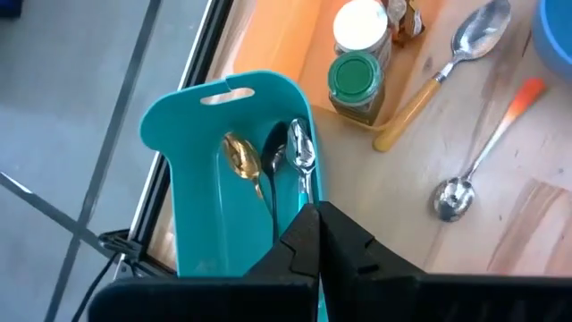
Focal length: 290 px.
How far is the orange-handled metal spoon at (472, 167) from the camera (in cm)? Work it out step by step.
Actual size ≈ 16.9 cm
Edge pixels: (439, 218), (531, 79)
Size in pixels = √((531 - 439)² + (218 - 79)²) = 167 px
Depth = focal length × actual size / size in pixels = 290 × 16.9 / 167 = 29.3 cm
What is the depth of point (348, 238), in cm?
7.5
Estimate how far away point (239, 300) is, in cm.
3.6
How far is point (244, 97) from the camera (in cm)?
30.7
